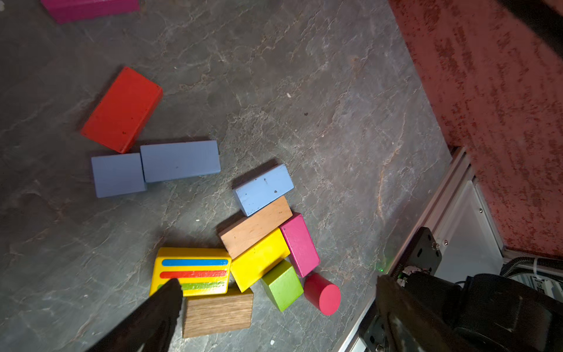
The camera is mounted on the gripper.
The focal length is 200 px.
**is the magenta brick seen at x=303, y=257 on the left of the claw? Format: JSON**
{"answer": false}

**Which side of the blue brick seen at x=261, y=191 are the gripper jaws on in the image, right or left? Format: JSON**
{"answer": "right"}

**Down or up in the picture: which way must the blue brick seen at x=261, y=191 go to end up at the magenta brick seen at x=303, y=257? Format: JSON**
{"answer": "down"}

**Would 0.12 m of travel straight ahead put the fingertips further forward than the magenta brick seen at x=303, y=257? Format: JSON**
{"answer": true}

